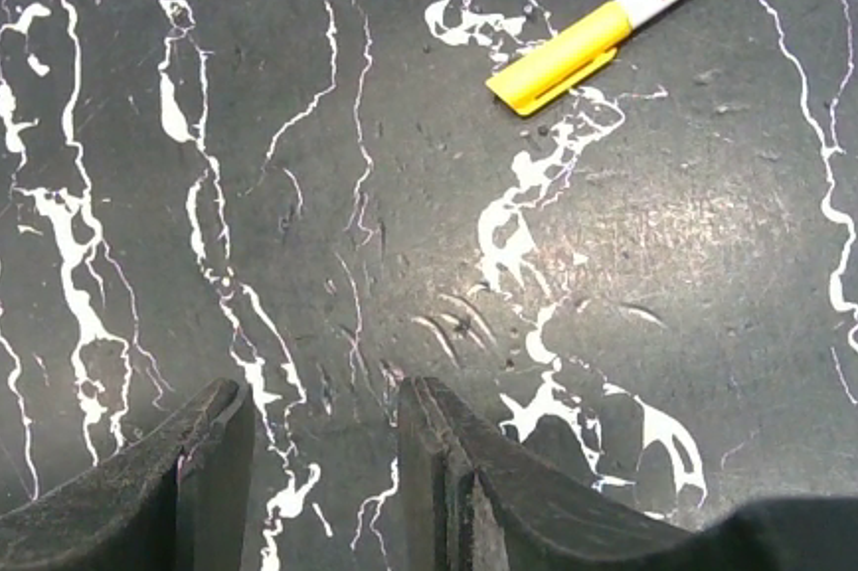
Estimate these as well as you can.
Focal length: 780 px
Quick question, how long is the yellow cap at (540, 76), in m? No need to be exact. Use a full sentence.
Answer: The span of the yellow cap at (540, 76) along its longest direction is 0.04 meters.
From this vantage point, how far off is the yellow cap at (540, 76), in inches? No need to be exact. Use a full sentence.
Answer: In camera coordinates, the yellow cap at (540, 76) has a depth of 9 inches.
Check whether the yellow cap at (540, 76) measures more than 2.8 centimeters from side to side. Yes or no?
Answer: No.
